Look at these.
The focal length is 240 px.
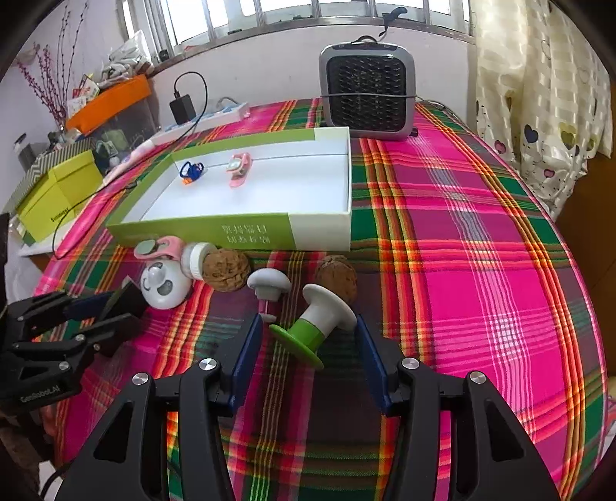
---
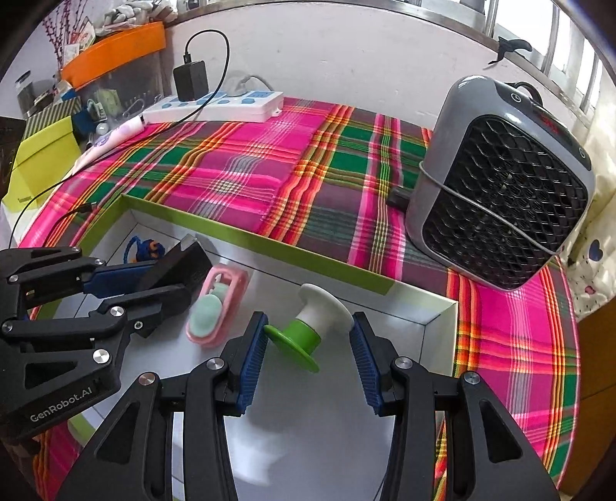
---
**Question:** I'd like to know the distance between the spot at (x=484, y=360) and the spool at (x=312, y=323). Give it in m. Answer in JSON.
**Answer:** {"value_m": 0.123}

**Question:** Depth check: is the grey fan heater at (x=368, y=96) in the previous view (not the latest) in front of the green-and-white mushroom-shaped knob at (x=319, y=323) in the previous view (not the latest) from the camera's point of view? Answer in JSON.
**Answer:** {"value": false}

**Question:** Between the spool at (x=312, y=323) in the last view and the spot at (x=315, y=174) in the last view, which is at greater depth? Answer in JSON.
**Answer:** {"value": "spot at (x=315, y=174) in the last view"}

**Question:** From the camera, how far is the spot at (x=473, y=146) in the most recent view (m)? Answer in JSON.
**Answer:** {"value_m": 0.086}

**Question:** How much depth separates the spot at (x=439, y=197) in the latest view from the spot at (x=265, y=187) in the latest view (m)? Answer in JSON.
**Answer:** {"value_m": 0.076}

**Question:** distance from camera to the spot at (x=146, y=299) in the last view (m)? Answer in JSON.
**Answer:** {"value_m": 0.098}

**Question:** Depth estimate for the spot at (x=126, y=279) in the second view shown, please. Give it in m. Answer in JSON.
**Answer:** {"value_m": 0.109}

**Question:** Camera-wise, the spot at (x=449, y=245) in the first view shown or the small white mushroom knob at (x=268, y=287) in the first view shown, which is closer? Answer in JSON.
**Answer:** {"value": "small white mushroom knob at (x=268, y=287) in the first view shown"}

